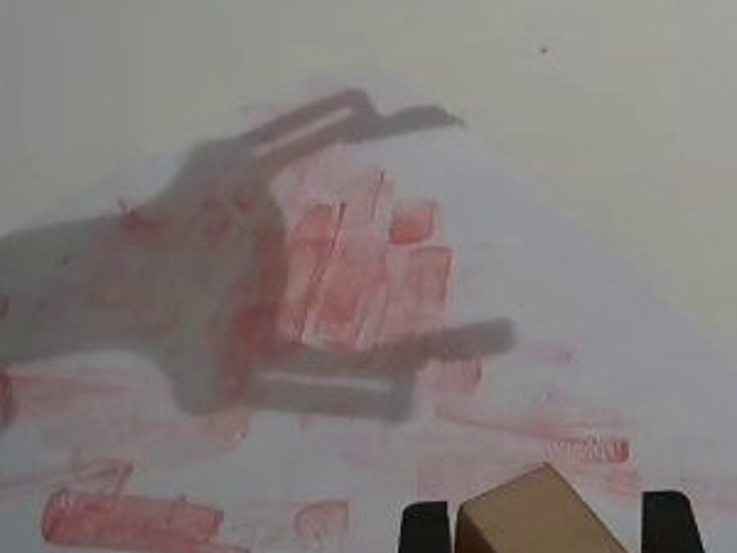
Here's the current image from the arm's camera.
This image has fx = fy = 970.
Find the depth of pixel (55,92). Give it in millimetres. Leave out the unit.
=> 323
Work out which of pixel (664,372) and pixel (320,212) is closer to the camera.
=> pixel (664,372)
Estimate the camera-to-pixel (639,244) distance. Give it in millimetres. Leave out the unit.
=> 250
